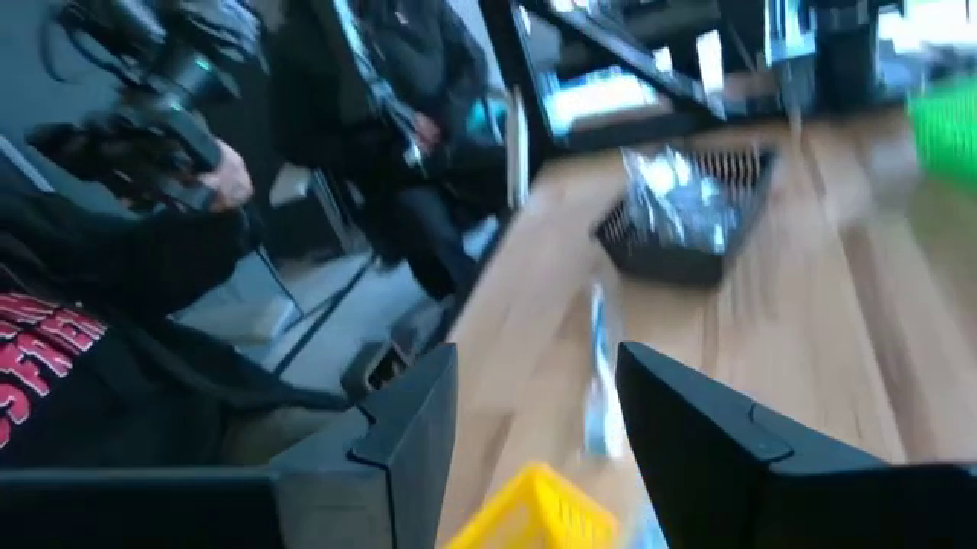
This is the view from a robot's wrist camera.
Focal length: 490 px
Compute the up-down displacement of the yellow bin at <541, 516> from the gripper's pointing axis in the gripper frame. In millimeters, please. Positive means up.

-145

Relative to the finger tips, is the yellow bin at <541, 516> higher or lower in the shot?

lower

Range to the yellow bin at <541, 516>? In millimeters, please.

246

